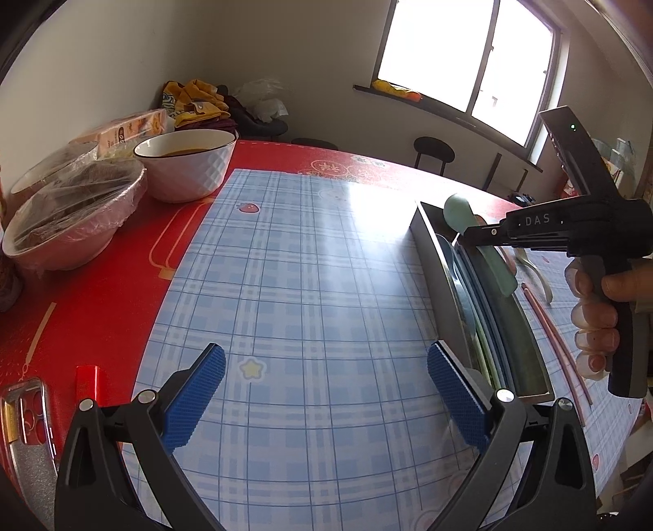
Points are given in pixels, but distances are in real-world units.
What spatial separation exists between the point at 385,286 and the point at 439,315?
59mm

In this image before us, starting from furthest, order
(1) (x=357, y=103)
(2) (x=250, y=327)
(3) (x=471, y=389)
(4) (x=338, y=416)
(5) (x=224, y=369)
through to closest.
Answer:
(1) (x=357, y=103)
(2) (x=250, y=327)
(4) (x=338, y=416)
(5) (x=224, y=369)
(3) (x=471, y=389)

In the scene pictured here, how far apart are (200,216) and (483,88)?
5.965ft

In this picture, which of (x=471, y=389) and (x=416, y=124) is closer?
(x=471, y=389)

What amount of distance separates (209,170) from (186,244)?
102 mm

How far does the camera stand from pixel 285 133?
112.5cm

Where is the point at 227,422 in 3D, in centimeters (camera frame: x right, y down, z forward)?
(-5.8, 9.0, 12.2)

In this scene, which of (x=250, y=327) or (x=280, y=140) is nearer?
(x=250, y=327)

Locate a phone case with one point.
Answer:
(25,417)

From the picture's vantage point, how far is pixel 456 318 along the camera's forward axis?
0.574 ft

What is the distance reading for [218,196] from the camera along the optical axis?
0.308 m

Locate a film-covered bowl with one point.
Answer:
(74, 213)

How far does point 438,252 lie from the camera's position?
0.229 metres

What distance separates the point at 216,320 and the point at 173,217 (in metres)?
0.165

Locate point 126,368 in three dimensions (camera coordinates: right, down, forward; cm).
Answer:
(-13.8, 6.7, 12.5)

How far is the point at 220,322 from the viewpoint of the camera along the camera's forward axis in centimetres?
17.4

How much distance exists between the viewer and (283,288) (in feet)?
0.698

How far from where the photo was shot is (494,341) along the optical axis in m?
0.207

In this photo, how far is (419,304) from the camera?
0.229 metres
